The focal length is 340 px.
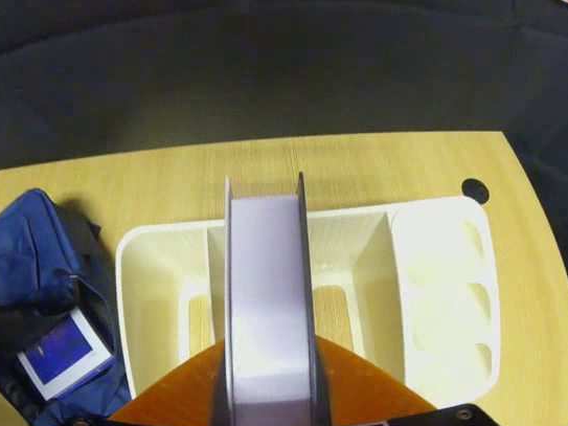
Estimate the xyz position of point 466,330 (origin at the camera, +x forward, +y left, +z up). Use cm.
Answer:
(25.7, -16.7, -12.1)

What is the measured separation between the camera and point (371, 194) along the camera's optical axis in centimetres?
51.5

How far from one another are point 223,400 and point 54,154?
62.0 centimetres

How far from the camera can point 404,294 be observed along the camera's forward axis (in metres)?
0.27

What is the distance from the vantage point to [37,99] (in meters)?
0.35

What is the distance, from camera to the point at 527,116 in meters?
0.48

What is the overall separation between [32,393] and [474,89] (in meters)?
0.81

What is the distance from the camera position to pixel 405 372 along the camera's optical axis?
0.810 feet

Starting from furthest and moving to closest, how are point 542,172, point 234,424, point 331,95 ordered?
1. point 542,172
2. point 331,95
3. point 234,424

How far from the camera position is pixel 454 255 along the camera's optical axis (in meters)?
0.28

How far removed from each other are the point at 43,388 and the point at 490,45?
2.520ft

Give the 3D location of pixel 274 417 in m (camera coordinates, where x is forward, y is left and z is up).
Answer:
(0.094, 0.002, -0.078)

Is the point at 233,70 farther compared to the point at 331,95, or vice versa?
the point at 331,95

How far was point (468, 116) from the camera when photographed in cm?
50.3

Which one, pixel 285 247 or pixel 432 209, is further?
pixel 432 209

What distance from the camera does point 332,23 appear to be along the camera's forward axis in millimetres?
296

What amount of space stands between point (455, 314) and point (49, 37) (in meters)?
0.52
